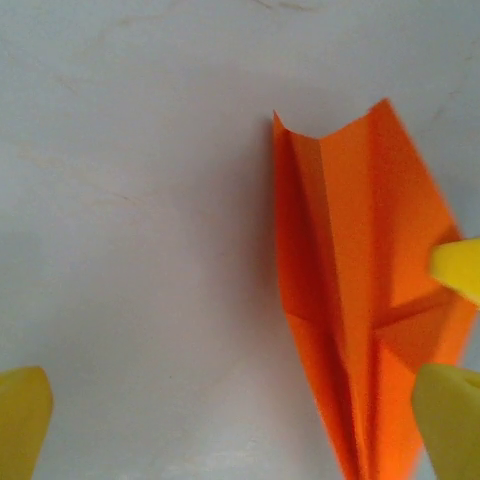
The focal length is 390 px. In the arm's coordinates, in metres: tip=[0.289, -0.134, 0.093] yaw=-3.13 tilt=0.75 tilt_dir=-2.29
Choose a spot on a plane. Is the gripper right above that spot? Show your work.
Plane: at (354, 281)
Where the gripper would land: (130, 339)
Offset right in the image ≈ 0.081 m
Offset up in the image ≈ 0.022 m
Image right, in the arm's axes = (cos(yaw), sin(yaw)) = (cos(-3.13), sin(-3.13)) = (-1.000, -0.012)
Image up, in the arm's axes = (-sin(yaw), cos(yaw)) = (0.012, -1.000)
Move = offset right × image right + offset up × image up = 0.081 × (-1.000, -0.012) + 0.022 × (0.012, -1.000) = (-0.081, -0.023) m
Goal = tip + move = (0.289, -0.134) + (-0.081, -0.023) = (0.208, -0.157) m
Distance to move = √((-0.081)² + (-0.023)²) = 0.084 m
Lined up (within 0.02 m)? 0.084 ≥ 0.02, so no
